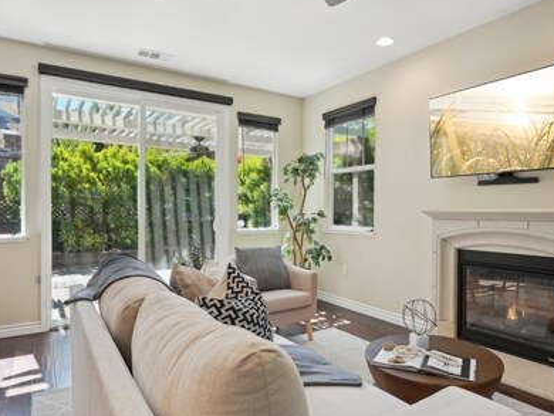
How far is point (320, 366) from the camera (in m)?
1.772
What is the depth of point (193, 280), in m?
2.152
